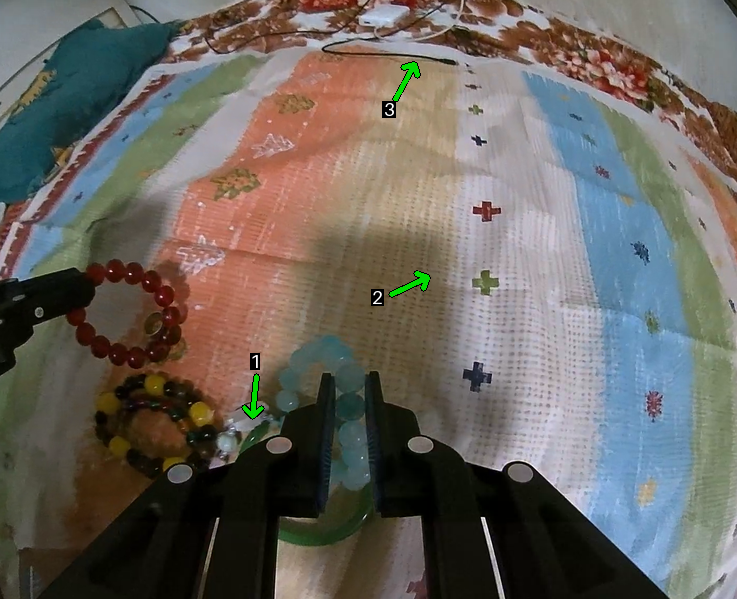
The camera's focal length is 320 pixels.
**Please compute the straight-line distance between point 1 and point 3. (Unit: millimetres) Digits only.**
445

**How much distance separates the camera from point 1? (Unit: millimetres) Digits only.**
147

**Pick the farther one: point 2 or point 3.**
point 3

